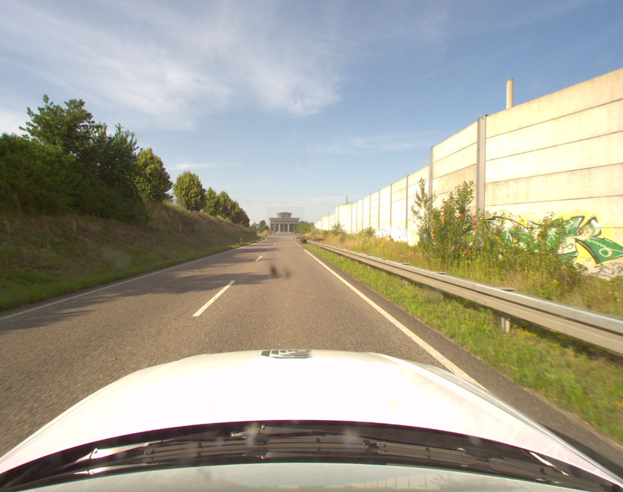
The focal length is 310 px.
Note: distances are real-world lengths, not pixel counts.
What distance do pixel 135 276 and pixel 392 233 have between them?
2824 cm

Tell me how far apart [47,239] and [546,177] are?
2089 cm

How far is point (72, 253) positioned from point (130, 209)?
381 inches

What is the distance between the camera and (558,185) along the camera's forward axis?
39.7 feet

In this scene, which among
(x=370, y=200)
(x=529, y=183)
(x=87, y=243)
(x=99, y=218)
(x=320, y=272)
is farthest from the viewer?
(x=370, y=200)

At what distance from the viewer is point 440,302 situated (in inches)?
268

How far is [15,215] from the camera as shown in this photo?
40.9 ft

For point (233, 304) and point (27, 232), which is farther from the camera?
point (27, 232)

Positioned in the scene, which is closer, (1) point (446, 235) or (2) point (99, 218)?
(1) point (446, 235)

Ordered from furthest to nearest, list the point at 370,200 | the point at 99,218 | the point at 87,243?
the point at 370,200
the point at 99,218
the point at 87,243

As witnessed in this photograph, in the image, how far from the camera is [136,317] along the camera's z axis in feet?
18.0

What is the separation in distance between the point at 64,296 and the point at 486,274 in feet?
40.1

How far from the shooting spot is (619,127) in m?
10.6

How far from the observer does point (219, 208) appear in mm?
64895

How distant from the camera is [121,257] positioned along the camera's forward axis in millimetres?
15892

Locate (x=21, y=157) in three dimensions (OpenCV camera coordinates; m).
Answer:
(-12.94, -3.88, 12.29)

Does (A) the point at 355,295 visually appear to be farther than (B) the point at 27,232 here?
No

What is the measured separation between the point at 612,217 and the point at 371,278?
805cm

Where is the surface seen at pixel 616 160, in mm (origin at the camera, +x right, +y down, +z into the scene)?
(9618, -2713, 10715)

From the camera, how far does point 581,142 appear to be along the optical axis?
11.5 meters

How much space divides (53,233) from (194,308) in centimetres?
1266

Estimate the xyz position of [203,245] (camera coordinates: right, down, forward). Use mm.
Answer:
(-11825, -114, 32265)

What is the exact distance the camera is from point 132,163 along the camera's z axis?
76.4ft
